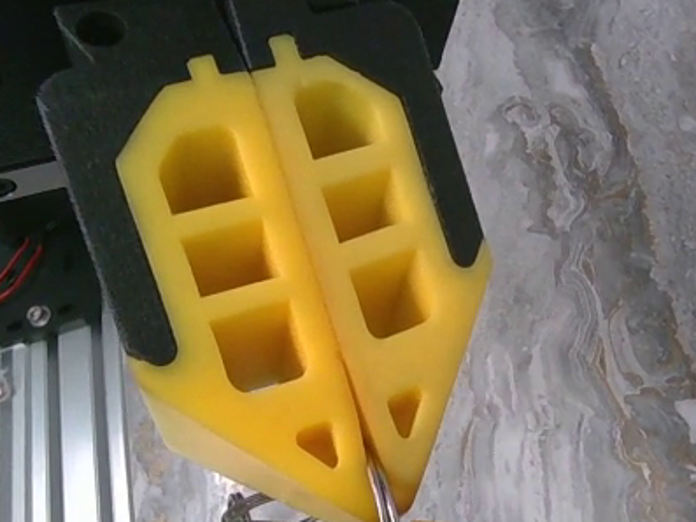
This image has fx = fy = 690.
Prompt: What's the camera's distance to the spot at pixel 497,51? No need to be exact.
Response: 46 cm.

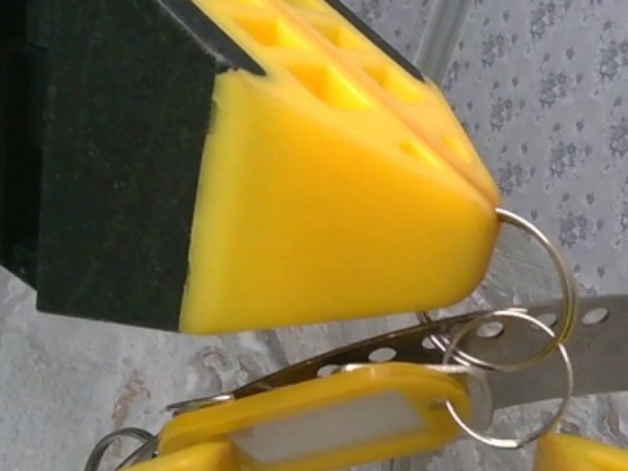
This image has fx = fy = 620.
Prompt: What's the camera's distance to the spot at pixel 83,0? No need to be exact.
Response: 8 cm.

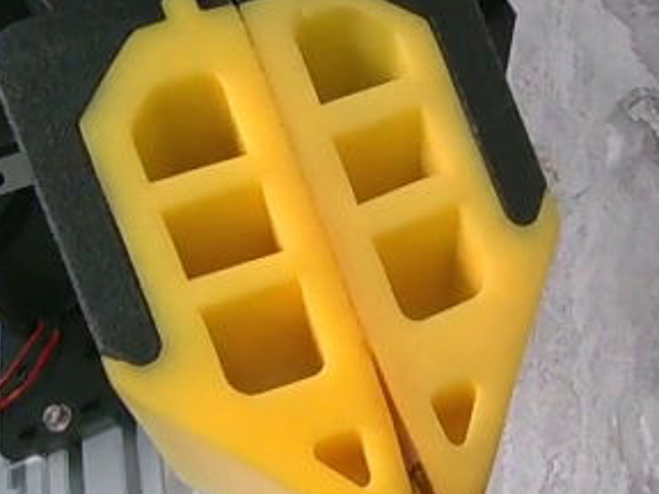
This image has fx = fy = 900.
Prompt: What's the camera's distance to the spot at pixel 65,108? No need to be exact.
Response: 9 cm.

